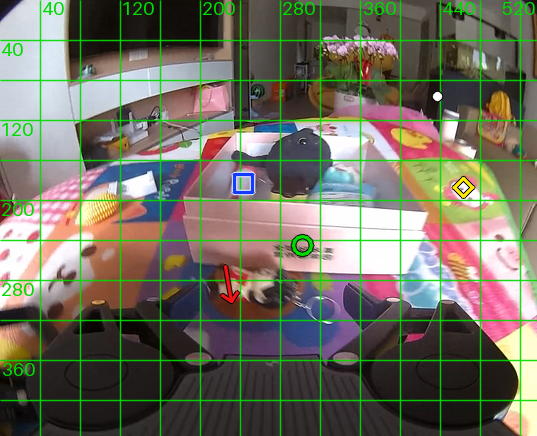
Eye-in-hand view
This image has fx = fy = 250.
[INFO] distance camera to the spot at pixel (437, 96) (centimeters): 156.7
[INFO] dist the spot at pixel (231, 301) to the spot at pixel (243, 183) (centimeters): 15.1
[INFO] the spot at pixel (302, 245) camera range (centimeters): 19.2
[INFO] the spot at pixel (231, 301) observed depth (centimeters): 18.7
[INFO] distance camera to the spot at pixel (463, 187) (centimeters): 36.1
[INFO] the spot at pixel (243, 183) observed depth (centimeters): 29.1
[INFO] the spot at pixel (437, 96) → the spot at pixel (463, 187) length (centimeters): 190.2
